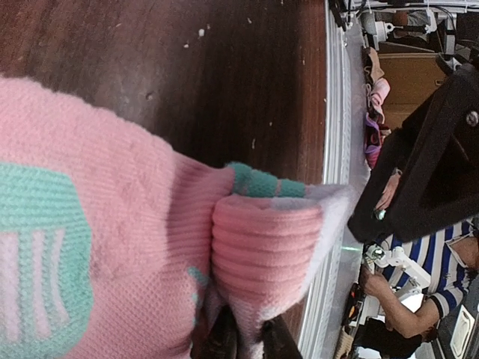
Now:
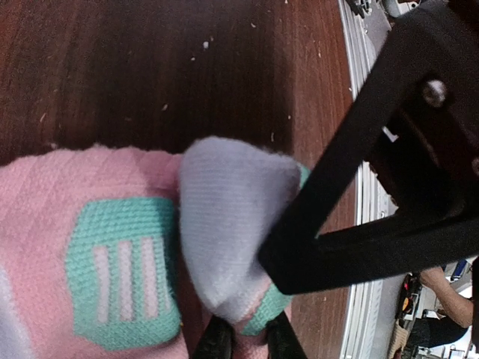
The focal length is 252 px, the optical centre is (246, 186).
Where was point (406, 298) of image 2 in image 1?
[353, 306]
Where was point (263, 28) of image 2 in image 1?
[258, 25]
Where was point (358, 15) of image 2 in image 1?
[341, 27]
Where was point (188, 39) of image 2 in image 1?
[185, 22]
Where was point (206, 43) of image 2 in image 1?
[201, 31]
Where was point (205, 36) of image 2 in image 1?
[202, 23]
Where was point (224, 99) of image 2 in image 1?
[212, 96]
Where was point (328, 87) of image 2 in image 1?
[307, 96]
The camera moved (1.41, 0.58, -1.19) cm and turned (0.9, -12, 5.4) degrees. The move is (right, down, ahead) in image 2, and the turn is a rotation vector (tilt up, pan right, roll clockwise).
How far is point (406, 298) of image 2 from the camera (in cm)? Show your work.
In image 1: (353, 306)
Lens distortion: too large to triangulate
Estimated depth ≈ 46.3 cm
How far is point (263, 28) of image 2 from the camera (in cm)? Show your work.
In image 1: (258, 25)
Lens distortion: too large to triangulate
Estimated depth ≈ 13.7 cm
